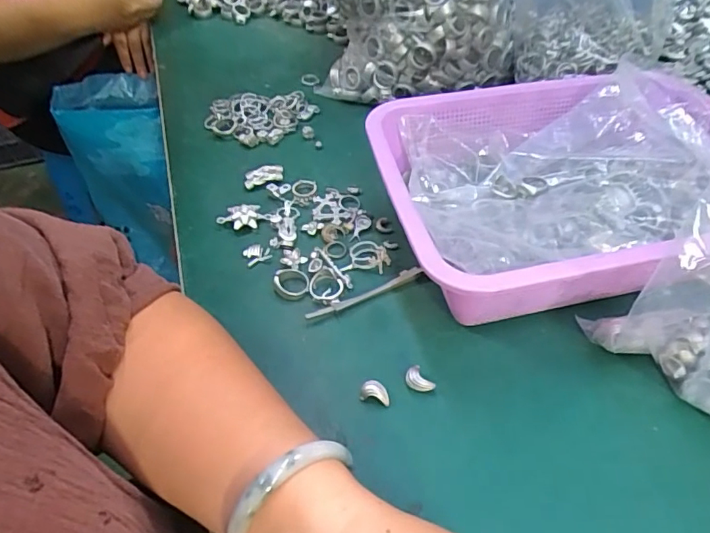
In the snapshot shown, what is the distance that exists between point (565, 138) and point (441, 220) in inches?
6.36

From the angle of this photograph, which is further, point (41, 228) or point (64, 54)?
point (64, 54)

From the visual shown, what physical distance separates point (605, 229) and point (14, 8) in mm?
757

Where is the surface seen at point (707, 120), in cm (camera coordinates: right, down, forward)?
(30.1, -12.4, 41.6)

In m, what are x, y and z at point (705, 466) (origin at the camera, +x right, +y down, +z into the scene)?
(0.211, 0.120, 0.294)

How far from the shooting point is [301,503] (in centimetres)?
22.1

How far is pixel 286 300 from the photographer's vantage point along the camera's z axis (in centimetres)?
39.3

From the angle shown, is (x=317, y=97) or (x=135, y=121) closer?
(x=317, y=97)

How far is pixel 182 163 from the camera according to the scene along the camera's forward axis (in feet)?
1.690

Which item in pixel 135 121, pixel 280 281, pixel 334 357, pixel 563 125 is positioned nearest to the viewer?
pixel 334 357

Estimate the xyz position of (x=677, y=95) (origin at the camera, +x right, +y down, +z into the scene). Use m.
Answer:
(0.285, -0.151, 0.434)

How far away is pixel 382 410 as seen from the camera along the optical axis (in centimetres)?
33.0

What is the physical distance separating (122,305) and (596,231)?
32.2cm

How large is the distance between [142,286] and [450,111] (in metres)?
0.288

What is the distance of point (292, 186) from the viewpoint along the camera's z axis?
1.569ft

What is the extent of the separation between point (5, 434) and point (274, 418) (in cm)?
11.0

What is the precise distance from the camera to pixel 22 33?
70.2 cm

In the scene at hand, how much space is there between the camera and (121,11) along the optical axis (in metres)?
0.703

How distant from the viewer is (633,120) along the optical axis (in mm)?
401

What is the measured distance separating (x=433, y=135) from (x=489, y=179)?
6.2cm

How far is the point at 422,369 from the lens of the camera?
0.342m

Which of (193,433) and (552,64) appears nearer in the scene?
(193,433)

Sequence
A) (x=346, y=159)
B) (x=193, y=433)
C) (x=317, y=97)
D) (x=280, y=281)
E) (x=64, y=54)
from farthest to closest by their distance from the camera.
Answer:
(x=64, y=54), (x=317, y=97), (x=346, y=159), (x=280, y=281), (x=193, y=433)
